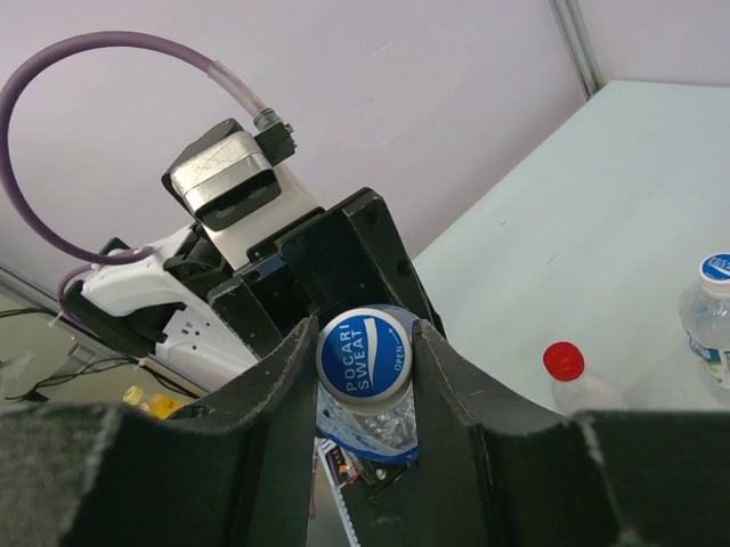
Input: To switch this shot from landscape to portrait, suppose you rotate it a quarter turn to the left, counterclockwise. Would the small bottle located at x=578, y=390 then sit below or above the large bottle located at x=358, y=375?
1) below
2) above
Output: 2) above
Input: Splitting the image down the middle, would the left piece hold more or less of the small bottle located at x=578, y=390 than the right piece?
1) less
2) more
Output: 1) less
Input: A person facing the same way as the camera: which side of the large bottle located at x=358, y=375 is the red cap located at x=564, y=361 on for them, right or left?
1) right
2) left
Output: 1) right
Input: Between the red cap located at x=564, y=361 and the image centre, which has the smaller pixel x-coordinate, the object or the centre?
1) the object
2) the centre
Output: 2) the centre
